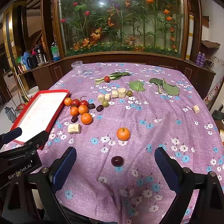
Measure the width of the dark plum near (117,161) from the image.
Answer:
30 mm
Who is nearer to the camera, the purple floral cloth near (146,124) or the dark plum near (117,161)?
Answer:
the dark plum
